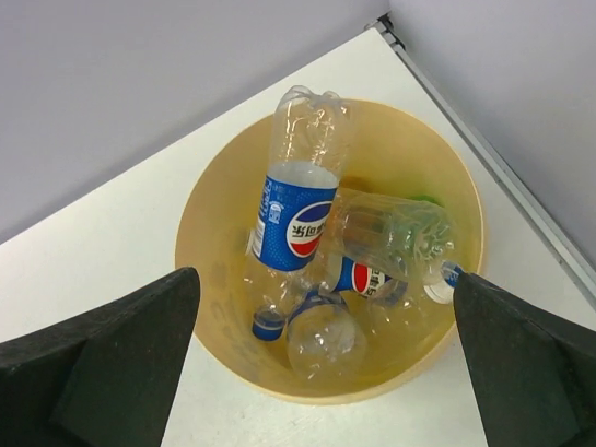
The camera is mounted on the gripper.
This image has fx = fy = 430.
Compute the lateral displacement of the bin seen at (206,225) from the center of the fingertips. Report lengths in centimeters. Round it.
Roughly 11 cm left for the bin seen at (206,225).
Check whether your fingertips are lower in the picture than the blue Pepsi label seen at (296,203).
Yes.
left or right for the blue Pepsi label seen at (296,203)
Should be left.
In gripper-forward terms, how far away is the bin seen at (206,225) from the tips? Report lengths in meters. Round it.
Roughly 0.15 m ahead of the tips.
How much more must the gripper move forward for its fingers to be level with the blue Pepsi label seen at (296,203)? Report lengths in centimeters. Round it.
It's 14 cm.
